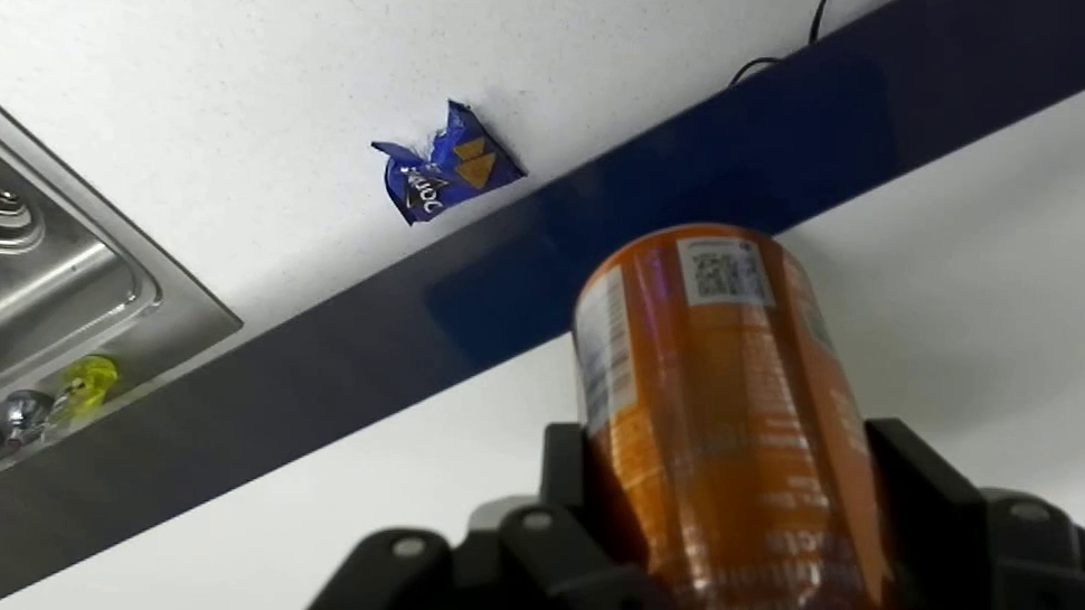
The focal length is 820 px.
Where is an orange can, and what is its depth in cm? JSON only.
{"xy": [734, 468], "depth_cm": 13.0}
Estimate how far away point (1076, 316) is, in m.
0.220
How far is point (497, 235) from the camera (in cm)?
24.0
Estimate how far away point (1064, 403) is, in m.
0.242
